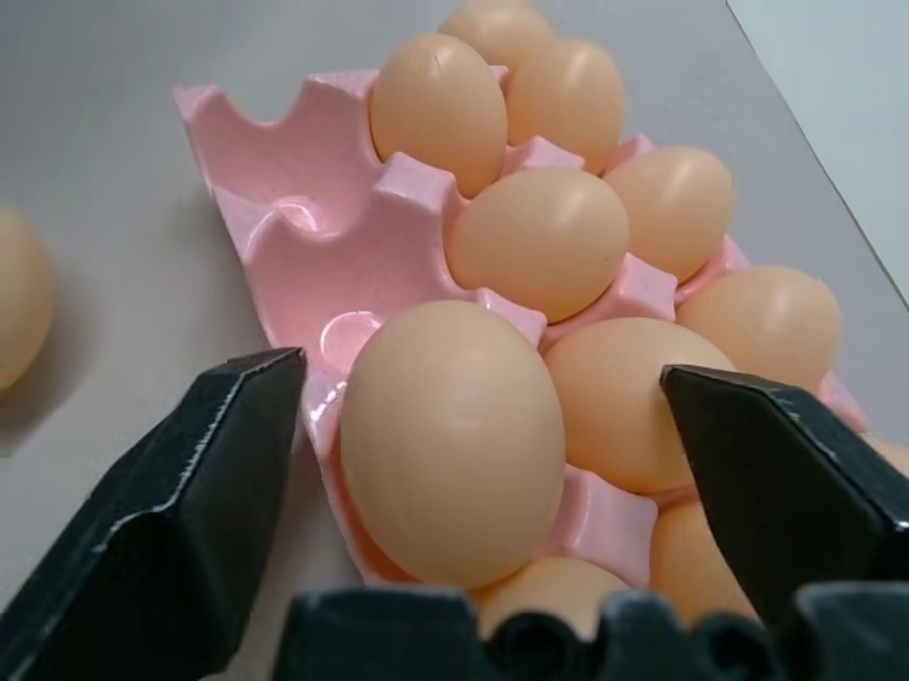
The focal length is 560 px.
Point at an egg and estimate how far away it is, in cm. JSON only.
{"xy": [455, 440], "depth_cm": 8.8}
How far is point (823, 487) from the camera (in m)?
0.063
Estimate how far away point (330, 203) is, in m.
0.159
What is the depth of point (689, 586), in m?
0.105
